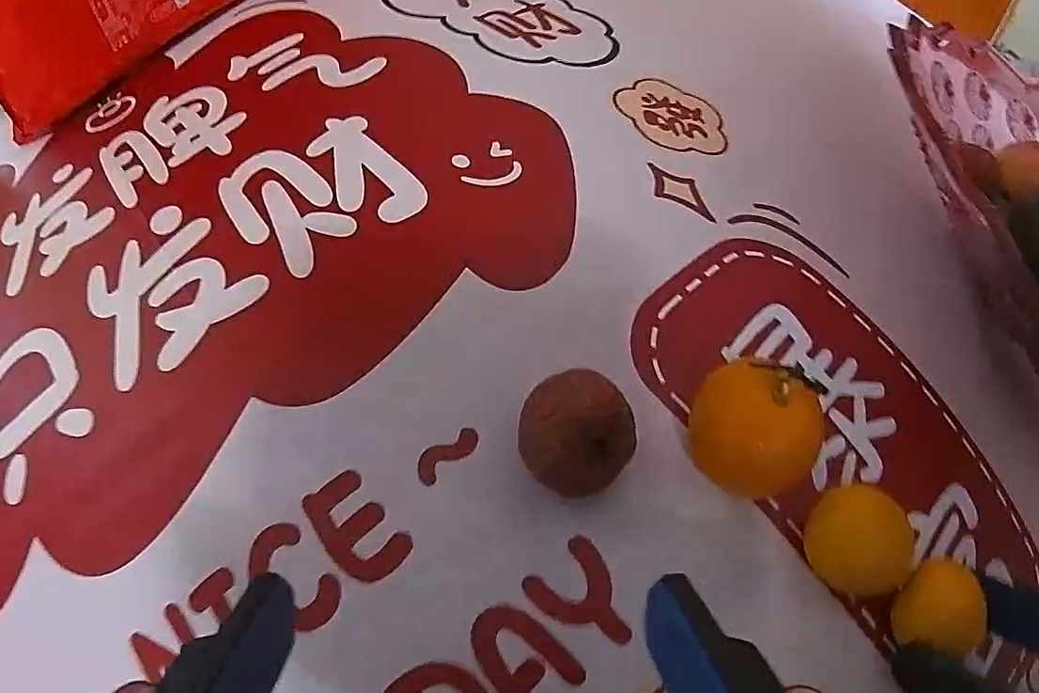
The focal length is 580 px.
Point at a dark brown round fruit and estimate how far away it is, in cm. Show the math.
Location: (578, 434)
Edges: (537, 479), (614, 385)
Span in pixels = √((614 − 537)² + (479 − 385)²) = 122 px
True span ≈ 3.1 cm
Depth = focal length × true span ÷ span in pixels = 580 × 3.1 ÷ 122 = 14.7 cm
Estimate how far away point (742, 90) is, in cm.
22.8
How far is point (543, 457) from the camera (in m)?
0.143
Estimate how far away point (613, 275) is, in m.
0.186
